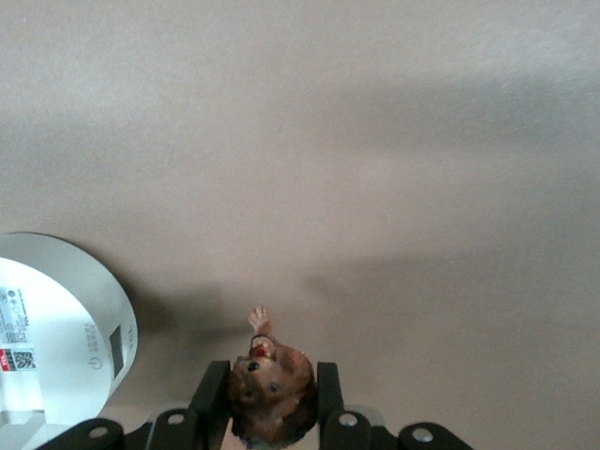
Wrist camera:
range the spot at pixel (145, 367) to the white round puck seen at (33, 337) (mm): 65
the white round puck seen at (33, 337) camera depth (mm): 222
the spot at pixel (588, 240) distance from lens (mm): 230
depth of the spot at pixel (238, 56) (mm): 210
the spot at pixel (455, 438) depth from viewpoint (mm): 107
